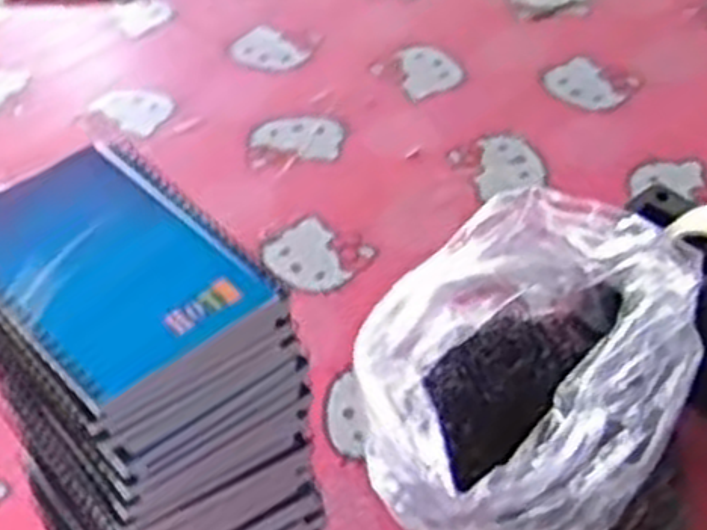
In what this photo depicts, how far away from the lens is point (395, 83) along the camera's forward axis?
3.418 feet

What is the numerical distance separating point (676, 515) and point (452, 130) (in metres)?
0.44

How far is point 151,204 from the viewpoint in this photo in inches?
19.05

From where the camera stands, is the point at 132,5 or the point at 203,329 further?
the point at 132,5

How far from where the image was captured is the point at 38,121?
1025mm

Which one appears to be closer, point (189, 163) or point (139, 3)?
point (189, 163)

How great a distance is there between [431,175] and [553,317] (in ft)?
0.77

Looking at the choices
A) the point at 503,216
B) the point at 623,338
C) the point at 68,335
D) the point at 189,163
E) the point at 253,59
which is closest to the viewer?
the point at 68,335

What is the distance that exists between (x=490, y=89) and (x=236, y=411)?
63.4cm

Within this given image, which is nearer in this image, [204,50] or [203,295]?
[203,295]

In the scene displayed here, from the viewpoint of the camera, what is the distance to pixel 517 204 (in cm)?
67.9

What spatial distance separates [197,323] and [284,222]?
0.47 metres

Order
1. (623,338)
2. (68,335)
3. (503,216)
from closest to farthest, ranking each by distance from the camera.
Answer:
1. (68,335)
2. (623,338)
3. (503,216)

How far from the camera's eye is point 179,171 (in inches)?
37.50

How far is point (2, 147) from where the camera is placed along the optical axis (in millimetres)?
999

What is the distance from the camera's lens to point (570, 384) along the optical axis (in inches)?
23.62

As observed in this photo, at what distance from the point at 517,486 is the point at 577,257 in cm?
16.9

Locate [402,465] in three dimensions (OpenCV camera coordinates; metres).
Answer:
(0.025, 0.103, 0.584)

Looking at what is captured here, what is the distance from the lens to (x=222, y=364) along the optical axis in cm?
44.4

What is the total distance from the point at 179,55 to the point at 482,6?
0.971 ft

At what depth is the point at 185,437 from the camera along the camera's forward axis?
44.6cm

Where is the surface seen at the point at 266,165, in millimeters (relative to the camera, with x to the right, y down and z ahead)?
(-72, -82, 959)

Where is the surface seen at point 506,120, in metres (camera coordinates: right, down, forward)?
(0.132, -0.124, 0.995)
